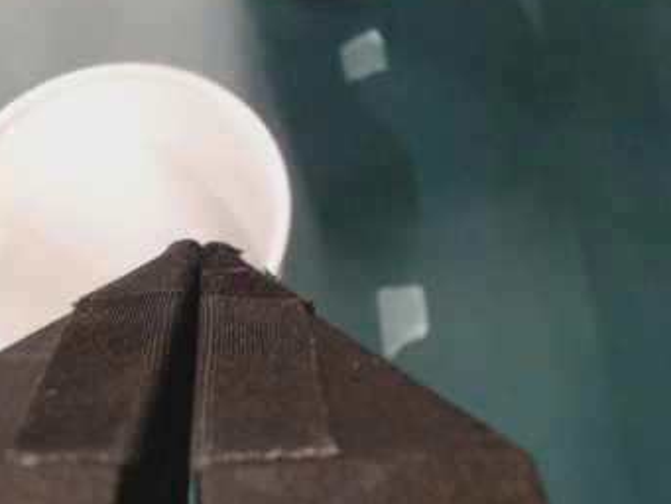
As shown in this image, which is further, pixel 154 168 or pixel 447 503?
pixel 154 168

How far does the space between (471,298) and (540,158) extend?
45mm

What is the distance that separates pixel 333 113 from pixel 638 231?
89mm

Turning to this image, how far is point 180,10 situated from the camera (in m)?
0.381

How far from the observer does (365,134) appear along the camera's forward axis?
1.171 ft

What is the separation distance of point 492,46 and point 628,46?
0.121 feet

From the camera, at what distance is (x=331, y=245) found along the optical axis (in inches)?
13.51

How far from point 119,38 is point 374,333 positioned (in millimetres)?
123

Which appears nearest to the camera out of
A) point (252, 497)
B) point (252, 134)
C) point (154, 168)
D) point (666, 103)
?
point (252, 497)

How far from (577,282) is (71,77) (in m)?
0.138

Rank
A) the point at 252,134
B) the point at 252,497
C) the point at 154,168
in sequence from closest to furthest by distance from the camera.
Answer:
the point at 252,497
the point at 252,134
the point at 154,168

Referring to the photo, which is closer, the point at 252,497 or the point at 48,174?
the point at 252,497

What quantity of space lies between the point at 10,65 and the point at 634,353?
0.648 feet

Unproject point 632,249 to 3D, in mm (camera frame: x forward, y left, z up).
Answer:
(335, -76, 1)

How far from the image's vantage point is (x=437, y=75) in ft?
1.191

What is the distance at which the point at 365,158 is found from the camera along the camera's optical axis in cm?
35.4

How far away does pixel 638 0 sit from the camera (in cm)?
36.7

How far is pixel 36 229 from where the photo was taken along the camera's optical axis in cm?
30.4

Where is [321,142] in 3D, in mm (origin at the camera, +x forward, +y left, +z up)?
(357, 4, 30)

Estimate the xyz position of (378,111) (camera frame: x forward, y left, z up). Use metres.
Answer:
(0.360, -0.012, 0.039)

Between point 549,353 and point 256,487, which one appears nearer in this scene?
point 256,487

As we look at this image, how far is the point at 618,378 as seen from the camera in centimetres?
32.0

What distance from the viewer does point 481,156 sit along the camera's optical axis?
35.1 cm
